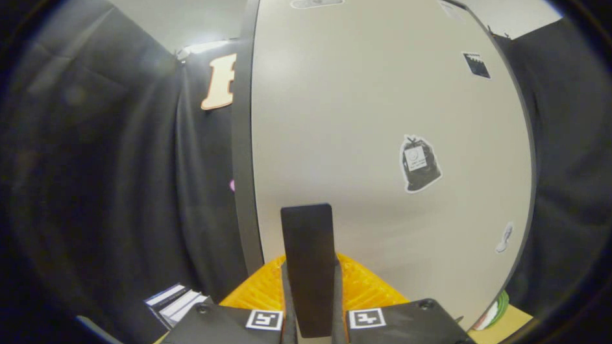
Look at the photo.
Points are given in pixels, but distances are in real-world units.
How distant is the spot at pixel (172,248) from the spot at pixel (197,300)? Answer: 37.5 centimetres
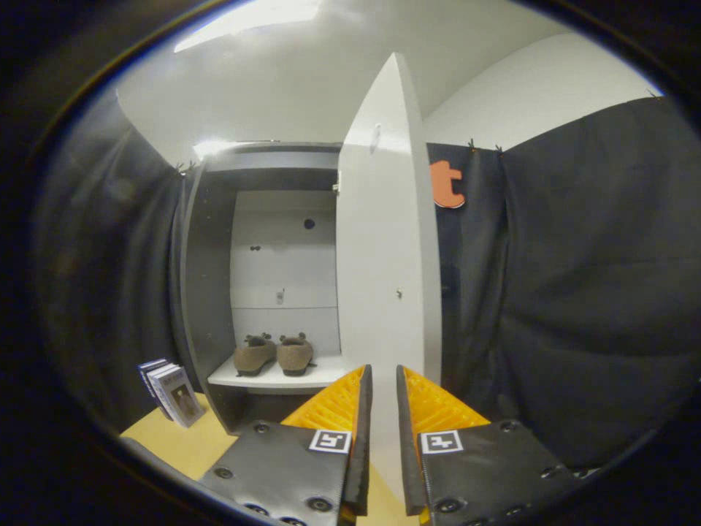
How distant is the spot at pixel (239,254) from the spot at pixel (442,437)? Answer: 77.8 centimetres
